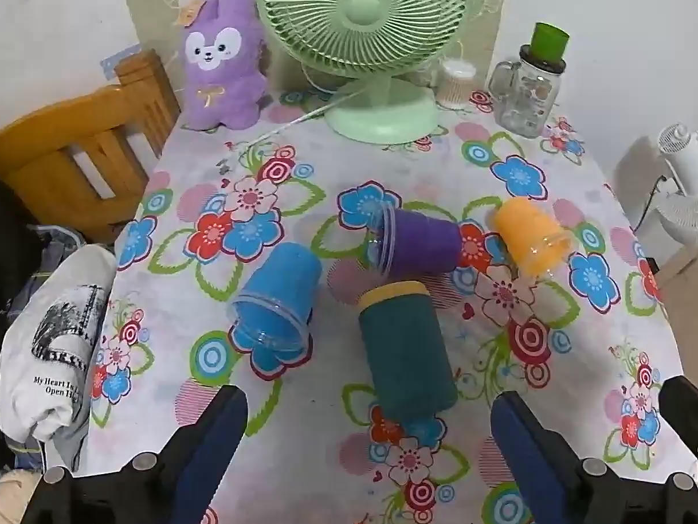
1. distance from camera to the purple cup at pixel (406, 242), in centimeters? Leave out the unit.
31.3
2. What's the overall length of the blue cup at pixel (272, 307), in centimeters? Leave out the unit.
10.2
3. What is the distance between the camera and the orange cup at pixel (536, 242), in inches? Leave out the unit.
12.5
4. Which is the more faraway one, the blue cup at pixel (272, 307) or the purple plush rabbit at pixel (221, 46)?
purple plush rabbit
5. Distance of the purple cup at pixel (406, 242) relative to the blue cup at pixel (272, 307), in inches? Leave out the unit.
5.1
